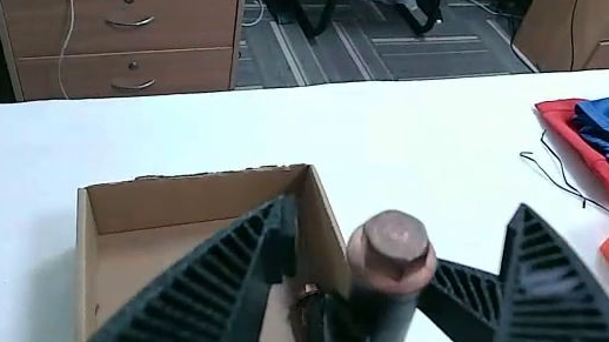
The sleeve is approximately 0.018 meters in width.
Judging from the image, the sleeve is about 0.031 meters long.
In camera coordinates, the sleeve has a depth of 0.132 meters.
